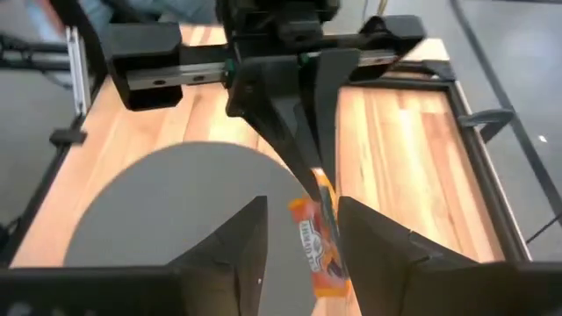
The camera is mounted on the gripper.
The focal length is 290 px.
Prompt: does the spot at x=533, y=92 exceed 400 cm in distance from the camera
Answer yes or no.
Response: No.

